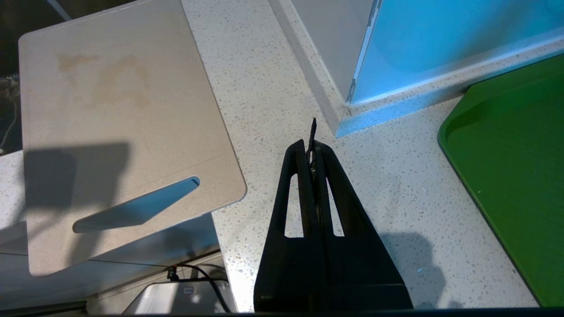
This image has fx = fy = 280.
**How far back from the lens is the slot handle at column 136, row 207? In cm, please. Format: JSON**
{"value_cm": 33.3}

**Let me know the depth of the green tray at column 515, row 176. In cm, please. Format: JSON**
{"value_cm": 33.1}

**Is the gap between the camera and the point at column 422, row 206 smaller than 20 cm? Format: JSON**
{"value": false}

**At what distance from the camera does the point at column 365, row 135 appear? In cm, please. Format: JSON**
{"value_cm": 35.8}

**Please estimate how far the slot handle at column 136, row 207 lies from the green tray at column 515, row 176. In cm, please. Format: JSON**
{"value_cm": 44.7}

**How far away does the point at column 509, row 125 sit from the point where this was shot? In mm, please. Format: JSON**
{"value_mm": 359}

